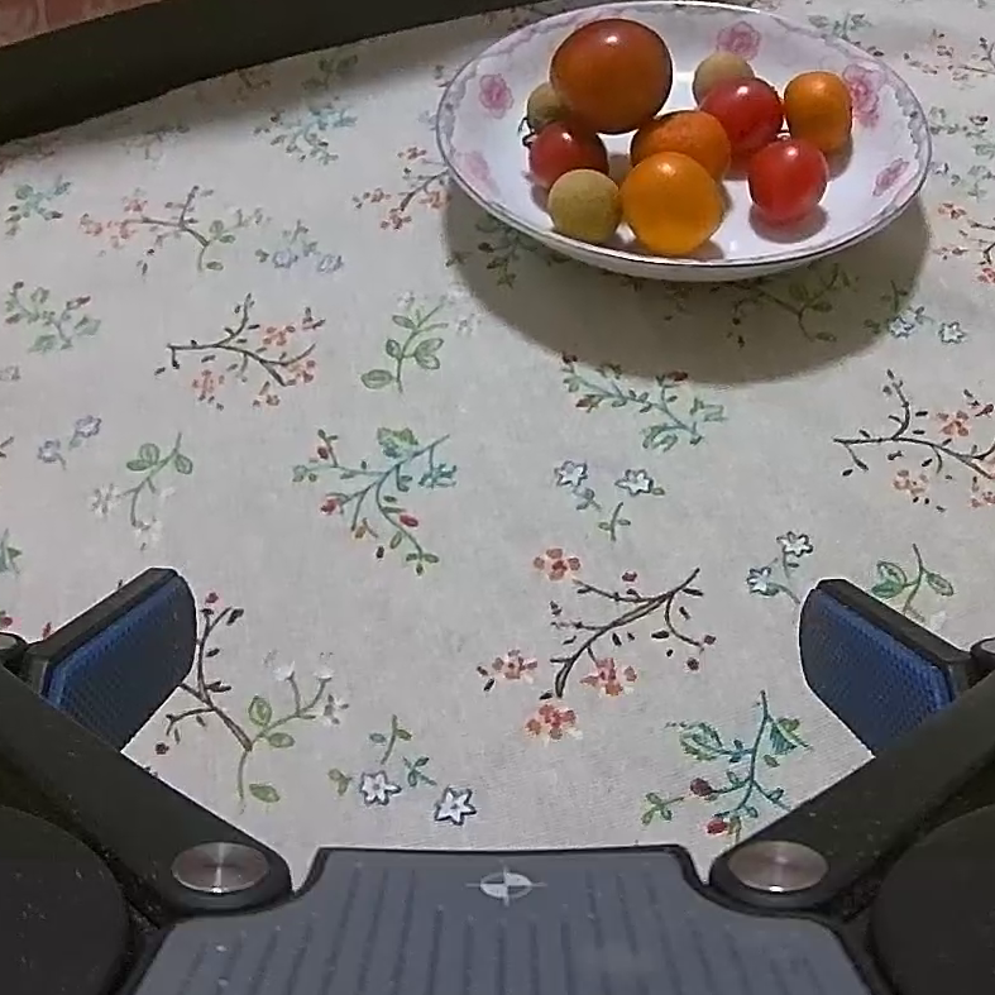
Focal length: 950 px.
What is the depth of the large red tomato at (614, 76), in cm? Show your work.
True span ≈ 4.0 cm
Opposite edges: (575, 32), (652, 118)
Apparent span = √((652 − 575)² + (118 − 32)²) = 115 px
Depth = focal length × true span ÷ apparent span = 950 × 4.0 ÷ 115 = 33.0 cm
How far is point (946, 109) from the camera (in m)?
0.369
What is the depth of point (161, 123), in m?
0.404
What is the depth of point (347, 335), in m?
0.302
